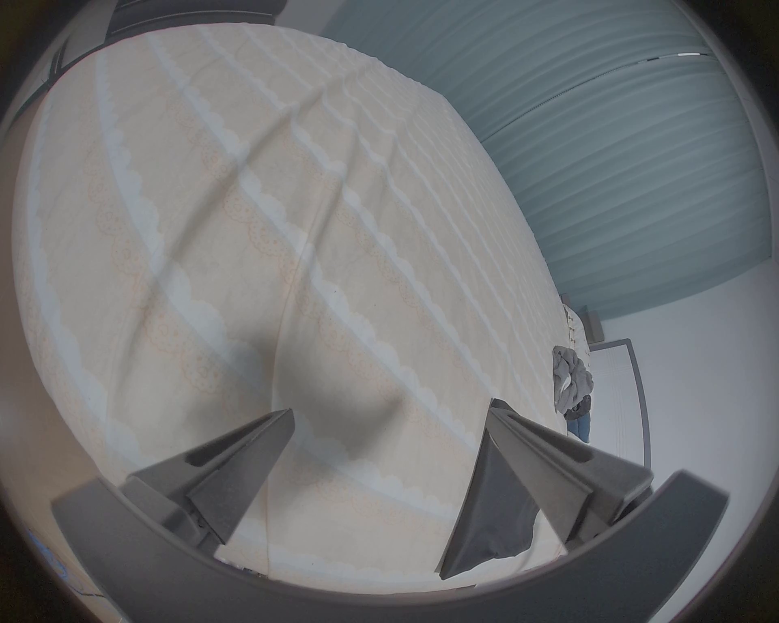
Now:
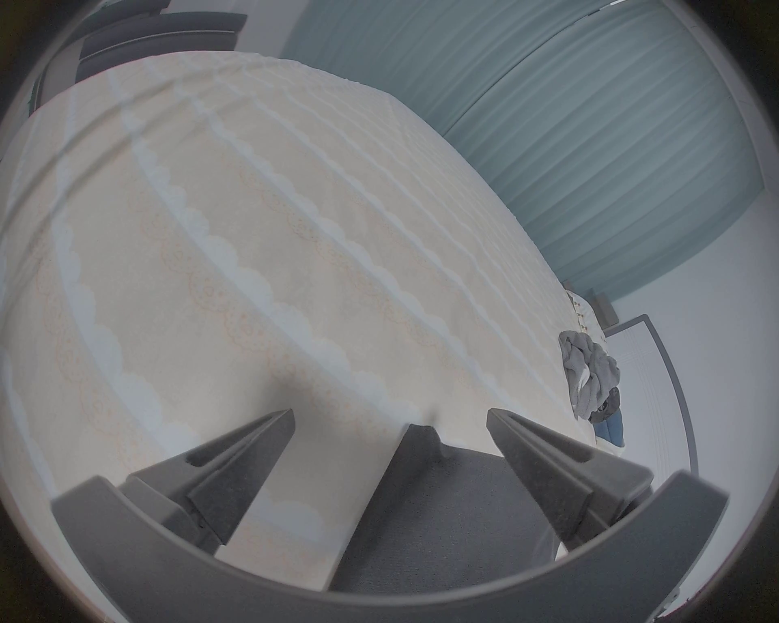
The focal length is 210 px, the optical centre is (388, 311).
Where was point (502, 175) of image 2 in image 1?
[526, 191]
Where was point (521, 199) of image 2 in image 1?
[538, 216]
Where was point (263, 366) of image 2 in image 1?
[462, 374]
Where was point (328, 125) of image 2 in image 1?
[440, 178]
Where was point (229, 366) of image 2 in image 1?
[454, 376]
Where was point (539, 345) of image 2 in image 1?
[540, 357]
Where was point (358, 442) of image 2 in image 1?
[484, 405]
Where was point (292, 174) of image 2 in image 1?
[446, 247]
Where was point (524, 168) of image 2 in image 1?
[548, 189]
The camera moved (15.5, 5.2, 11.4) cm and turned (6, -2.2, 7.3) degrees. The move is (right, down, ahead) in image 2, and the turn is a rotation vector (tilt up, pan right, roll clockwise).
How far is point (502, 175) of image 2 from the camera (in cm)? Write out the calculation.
Same point in image 1: (526, 191)
Lens distortion: too large to triangulate
Depth by eye: about 106.7 cm
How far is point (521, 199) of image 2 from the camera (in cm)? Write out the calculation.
Same point in image 1: (538, 216)
Lens distortion: too large to triangulate
Depth by eye: about 110.4 cm
